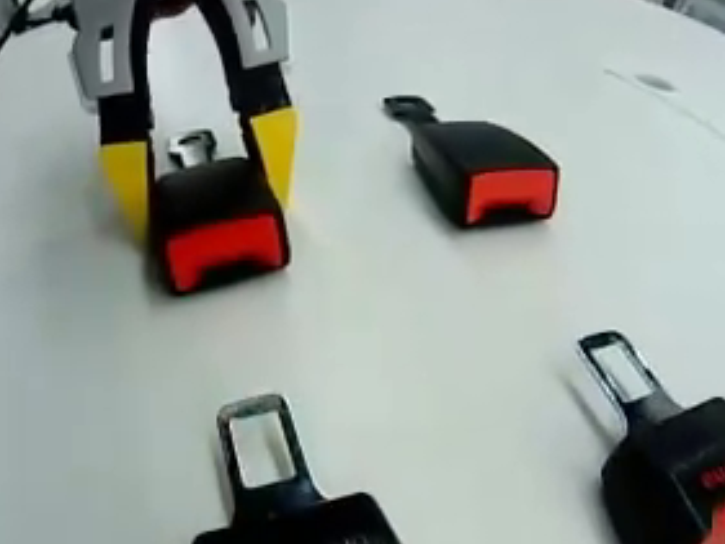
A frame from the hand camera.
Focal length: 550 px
Depth comparison between the point at column 452, row 259 and the point at column 339, row 37: which is farther? Answer in a sentence. Of the point at column 452, row 259 and the point at column 339, row 37, the more distant from the viewpoint is the point at column 339, row 37.
Is the point at column 674, row 78 farther from the camera than the point at column 377, row 19? No
Depth estimate for the point at column 690, row 292, please. Report lengths in inches. Answer in a sentence. The depth of the point at column 690, row 292 is 8.4 in.
Quick one: the point at column 651, row 137 or the point at column 457, row 331, which is farther out from the camera? Answer in a sentence. Checking the point at column 457, row 331 against the point at column 651, row 137, the farther from the camera turns out to be the point at column 651, row 137.
